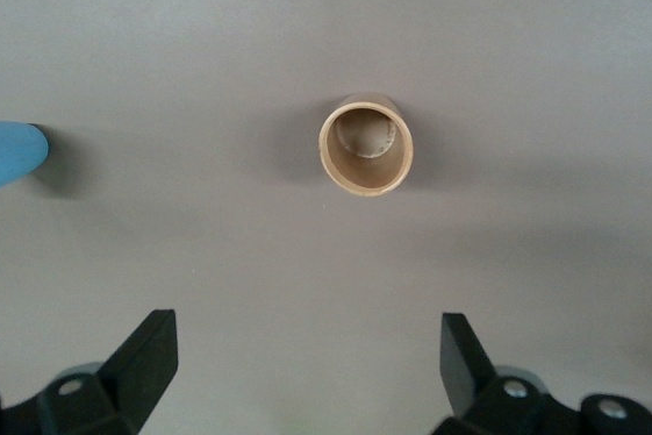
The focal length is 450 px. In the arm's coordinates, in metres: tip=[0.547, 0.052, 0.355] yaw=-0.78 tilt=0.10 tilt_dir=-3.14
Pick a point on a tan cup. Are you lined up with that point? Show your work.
Tan cup: at (365, 135)
Where the gripper would land: (352, 155)
Gap right in the picture ≈ 0.014 m
Gap up in the picture ≈ 0.020 m
Picture right, in the arm's axes = (cos(yaw), sin(yaw)) = (cos(-0.78), sin(-0.78)) = (0.711, -0.703)
Picture up, in the arm's axes = (-sin(yaw), cos(yaw)) = (0.703, 0.711)
Move = gap right · picture right + gap up · picture up = 0.014 · (0.711, -0.703) + 0.020 · (0.703, 0.711) = (0.024, 0.004) m
New position = tip + move = (0.547, 0.052) + (0.024, 0.004) = (0.571, 0.056) m
Distance to move = √(0.024² + 0.004²) = 0.024 m
Lined up (within 0.02 m)? 0.024 ≥ 0.02, so no
